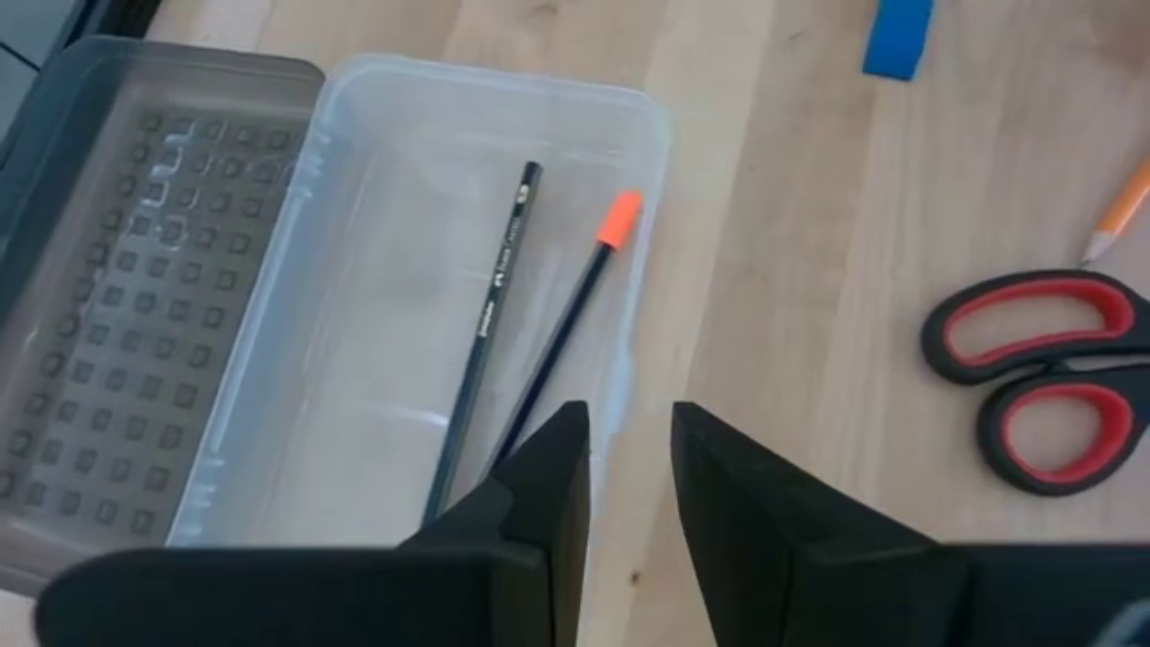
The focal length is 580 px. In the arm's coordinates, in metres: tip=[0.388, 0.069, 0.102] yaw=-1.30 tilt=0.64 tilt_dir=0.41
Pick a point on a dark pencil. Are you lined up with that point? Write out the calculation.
Dark pencil: pixel (525, 194)
Going straight down, the gripper lands at: (640, 464)
Error right in the image ≈ -0.042 m
Error up in the image ≈ 0.105 m
Image right, in the arm's axes = (cos(yaw), sin(yaw)) = (cos(-1.30), sin(-1.30)) = (0.267, -0.964)
Image up, in the arm's axes = (-sin(yaw), cos(yaw)) = (0.964, 0.267)
Move = error right × image right + error up × image up = -0.042 × (0.267, -0.964) + 0.105 × (0.964, 0.267) = (0.090, 0.069) m
New position = tip + move = (0.388, 0.069) + (0.090, 0.069) = (0.478, 0.138) m
Distance to move = √(0.090² + 0.069²) = 0.113 m
Lined up (within 0.02 m)? 0.113 ≥ 0.02, so no
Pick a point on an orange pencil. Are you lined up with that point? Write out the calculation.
Orange pencil: pixel (1111, 225)
Going straight down, the gripper lands at: (640, 464)
Error right in the image ≈ 0.172 m
Error up in the image ≈ 0.082 m
Image right, in the arm's axes = (cos(yaw), sin(yaw)) = (cos(-1.30), sin(-1.30)) = (0.267, -0.964)
Image up, in the arm's axes = (-sin(yaw), cos(yaw)) = (0.964, 0.267)
Move = error right × image right + error up × image up = 0.172 × (0.267, -0.964) + 0.082 × (0.964, 0.267) = (0.125, -0.144) m
New position = tip + move = (0.388, 0.069) + (0.125, -0.144) = (0.513, -0.075) m
Distance to move = √(0.125² + (-0.144)²) = 0.191 m
Lined up (within 0.02 m)? 0.191 ≥ 0.02, so no
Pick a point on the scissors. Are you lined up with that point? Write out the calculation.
Scissors: pixel (1111, 389)
Going straight down, the gripper lands at: (640, 464)
Error right in the image ≈ 0.156 m
Error up in the image ≈ 0.022 m
Image right, in the arm's axes = (cos(yaw), sin(yaw)) = (cos(-1.30), sin(-1.30)) = (0.267, -0.964)
Image up, in the arm's axes = (-sin(yaw), cos(yaw)) = (0.964, 0.267)
Move = error right × image right + error up × image up = 0.156 × (0.267, -0.964) + 0.022 × (0.964, 0.267) = (0.063, -0.145) m
New position = tip + move = (0.388, 0.069) + (0.063, -0.145) = (0.451, -0.076) m
Distance to move = √(0.063² + (-0.145)²) = 0.158 m
Lined up (within 0.02 m)? 0.158 ≥ 0.02, so no
